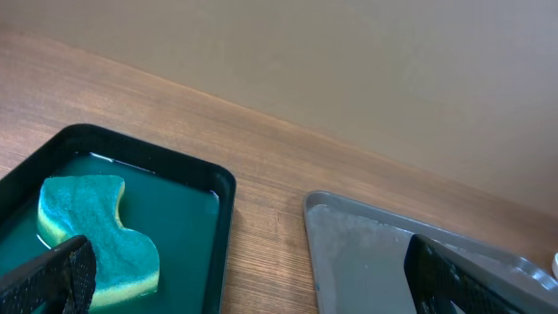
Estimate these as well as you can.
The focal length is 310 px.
(1) How far do the fingertips need to slide left or right to match up with the small black tray at pixel (84, 139)?
(a) left by 18 centimetres
(b) right by 18 centimetres
Solution: (a)
(2) how much left or right till im lined up with the sponge
(a) left by 14 centimetres
(b) right by 14 centimetres
Solution: (a)
(3) how far till the fingertips are even with the small black tray at pixel (84, 139)
(a) 23 centimetres
(b) 11 centimetres
Solution: (a)
(4) Quick one: depth of the sponge?
(a) 26 centimetres
(b) 52 centimetres
Solution: (a)
